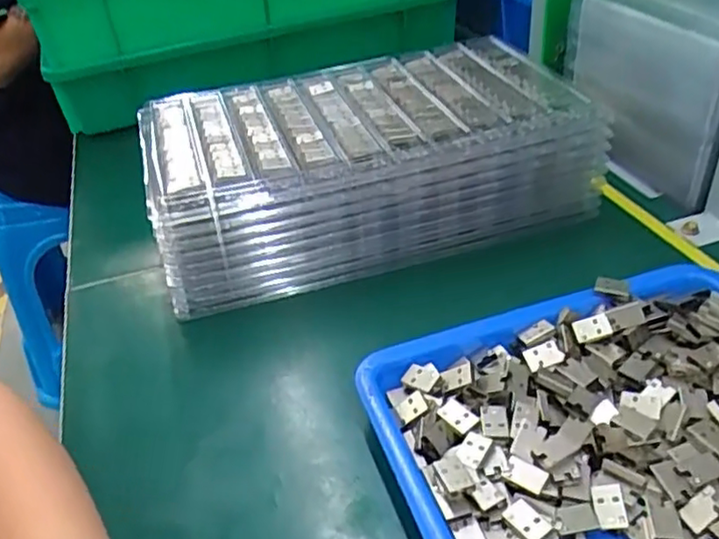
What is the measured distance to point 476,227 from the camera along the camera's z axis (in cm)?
44.6

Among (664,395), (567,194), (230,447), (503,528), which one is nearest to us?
(503,528)

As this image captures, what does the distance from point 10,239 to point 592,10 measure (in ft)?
3.698

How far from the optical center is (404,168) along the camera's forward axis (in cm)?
40.8

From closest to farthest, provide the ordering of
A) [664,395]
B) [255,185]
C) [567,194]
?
[664,395] < [255,185] < [567,194]

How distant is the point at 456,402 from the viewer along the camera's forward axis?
1.054 ft

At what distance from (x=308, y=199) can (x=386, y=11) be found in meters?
0.381

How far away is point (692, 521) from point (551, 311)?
0.122m

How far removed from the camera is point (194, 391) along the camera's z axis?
0.392m

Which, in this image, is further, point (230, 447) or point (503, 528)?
point (230, 447)

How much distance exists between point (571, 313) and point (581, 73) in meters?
0.295

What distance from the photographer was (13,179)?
3.715ft

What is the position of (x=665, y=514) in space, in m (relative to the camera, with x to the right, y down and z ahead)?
(0.127, 0.102, 0.279)

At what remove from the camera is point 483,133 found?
0.425m

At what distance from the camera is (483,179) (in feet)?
1.400

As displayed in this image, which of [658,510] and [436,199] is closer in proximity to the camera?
[658,510]

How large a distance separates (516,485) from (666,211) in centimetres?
25.9

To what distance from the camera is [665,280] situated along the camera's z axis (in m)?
0.372

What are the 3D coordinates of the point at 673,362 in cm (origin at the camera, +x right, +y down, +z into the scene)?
(15.5, 4.6, 33.2)

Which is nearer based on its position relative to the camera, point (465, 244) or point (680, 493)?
point (680, 493)

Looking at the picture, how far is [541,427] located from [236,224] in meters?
0.210

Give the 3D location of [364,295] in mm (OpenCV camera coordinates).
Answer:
(3, 17, 437)

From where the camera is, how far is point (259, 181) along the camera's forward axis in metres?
0.404
